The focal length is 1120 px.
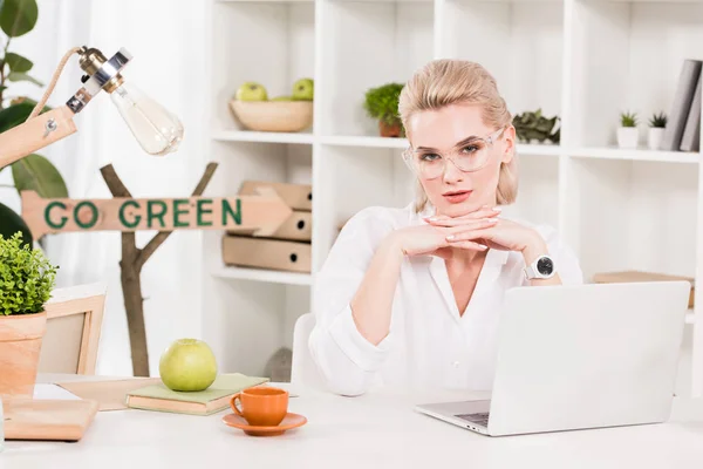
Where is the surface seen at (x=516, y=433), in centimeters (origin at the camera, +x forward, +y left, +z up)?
(172, -25, -31)

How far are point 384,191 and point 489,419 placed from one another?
2322mm

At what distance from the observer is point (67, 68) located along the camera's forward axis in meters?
4.40

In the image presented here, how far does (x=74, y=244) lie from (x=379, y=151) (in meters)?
1.37

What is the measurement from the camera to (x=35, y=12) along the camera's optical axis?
12.4 ft

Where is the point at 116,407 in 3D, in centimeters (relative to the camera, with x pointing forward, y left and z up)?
(188, 39, -29)

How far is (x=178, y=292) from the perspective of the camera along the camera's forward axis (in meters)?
4.46

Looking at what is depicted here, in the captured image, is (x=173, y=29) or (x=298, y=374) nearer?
(x=298, y=374)

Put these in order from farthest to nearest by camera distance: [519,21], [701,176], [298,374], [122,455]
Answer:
[519,21]
[701,176]
[298,374]
[122,455]

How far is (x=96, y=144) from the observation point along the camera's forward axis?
446 centimetres

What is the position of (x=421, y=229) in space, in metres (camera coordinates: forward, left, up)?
(2.22, -0.14, 0.01)

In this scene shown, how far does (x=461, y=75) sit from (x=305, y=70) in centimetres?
197

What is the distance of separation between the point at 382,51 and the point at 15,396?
7.90 ft

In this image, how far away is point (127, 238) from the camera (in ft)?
12.2

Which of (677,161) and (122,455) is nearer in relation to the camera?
(122,455)

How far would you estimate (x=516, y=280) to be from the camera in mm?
2377

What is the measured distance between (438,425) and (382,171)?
225 centimetres

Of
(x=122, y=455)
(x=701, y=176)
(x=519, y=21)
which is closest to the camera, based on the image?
(x=122, y=455)

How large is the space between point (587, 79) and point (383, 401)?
1.69 meters

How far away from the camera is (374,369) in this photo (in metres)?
2.12

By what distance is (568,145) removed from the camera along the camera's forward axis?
130 inches

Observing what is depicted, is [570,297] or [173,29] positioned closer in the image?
[570,297]

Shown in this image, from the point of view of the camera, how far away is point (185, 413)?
72.6 inches
